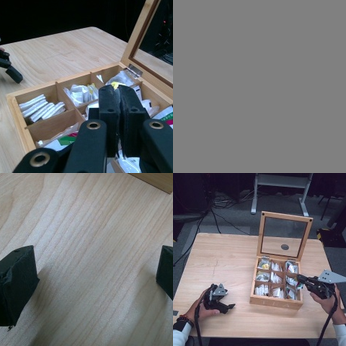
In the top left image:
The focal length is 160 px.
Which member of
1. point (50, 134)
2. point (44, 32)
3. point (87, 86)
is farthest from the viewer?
point (44, 32)

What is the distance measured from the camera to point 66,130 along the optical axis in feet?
0.77

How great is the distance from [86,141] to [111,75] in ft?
0.96

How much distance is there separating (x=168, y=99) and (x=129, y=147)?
221mm

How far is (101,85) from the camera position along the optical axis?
29.6 centimetres

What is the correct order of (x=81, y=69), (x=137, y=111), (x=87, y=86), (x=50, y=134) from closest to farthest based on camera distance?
(x=137, y=111), (x=50, y=134), (x=87, y=86), (x=81, y=69)

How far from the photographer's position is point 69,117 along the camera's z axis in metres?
0.24

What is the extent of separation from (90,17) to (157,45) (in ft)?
2.77

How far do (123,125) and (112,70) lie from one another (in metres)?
0.27

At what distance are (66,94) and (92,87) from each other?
0.07 metres

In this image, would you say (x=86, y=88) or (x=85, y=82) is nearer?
(x=86, y=88)

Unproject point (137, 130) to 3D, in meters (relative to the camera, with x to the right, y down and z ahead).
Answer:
(0.024, 0.021, 0.076)

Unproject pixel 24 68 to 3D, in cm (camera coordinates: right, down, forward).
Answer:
(-16.4, -4.8, 45.5)

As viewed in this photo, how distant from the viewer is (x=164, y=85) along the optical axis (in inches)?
10.91

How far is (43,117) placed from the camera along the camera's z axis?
253mm

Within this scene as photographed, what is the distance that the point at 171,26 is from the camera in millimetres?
1803

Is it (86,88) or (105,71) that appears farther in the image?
(105,71)

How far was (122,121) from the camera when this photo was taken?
0.279 feet

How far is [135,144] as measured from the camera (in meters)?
0.08

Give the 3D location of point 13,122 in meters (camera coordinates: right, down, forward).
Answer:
(-0.134, 0.067, 0.315)

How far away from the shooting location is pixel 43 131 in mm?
232

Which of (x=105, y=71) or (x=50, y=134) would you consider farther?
(x=105, y=71)

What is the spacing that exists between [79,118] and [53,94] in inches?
3.22
